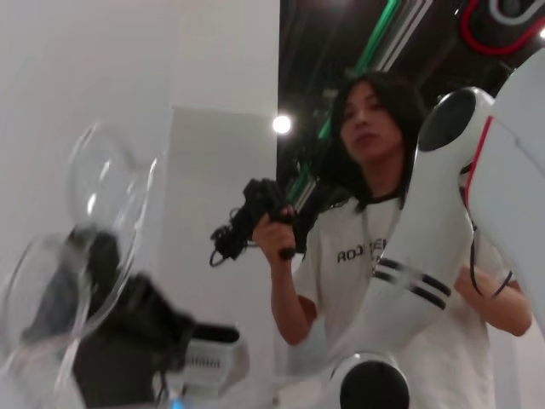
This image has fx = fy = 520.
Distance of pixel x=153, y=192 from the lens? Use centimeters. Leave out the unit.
85.7
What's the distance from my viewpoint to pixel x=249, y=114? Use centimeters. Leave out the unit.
203.5
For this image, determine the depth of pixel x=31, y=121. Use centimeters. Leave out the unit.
83.6
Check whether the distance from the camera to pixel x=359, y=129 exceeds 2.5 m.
no
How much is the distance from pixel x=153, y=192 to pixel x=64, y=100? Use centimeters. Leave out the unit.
21.2
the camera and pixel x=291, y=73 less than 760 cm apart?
yes
